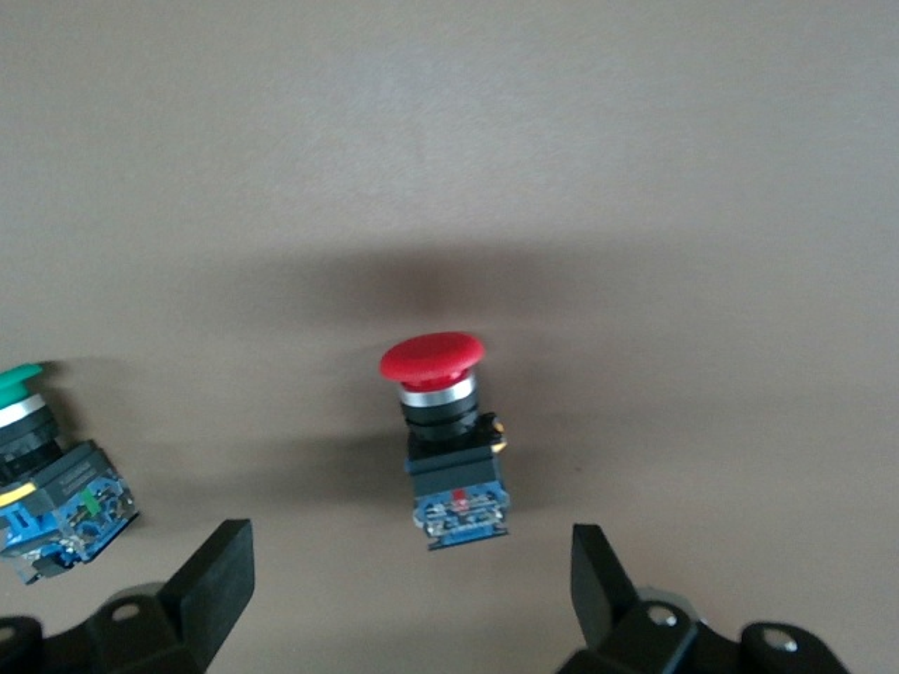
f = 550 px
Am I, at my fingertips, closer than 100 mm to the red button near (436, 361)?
yes
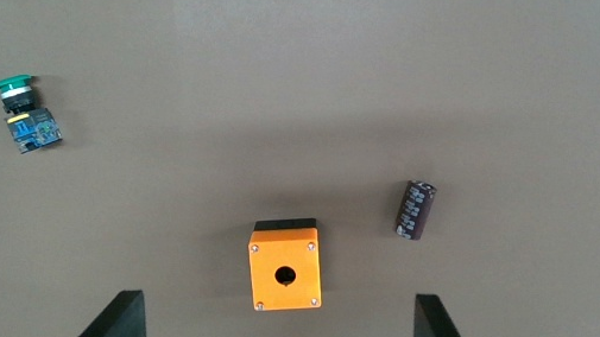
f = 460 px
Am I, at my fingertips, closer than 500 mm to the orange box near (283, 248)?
yes
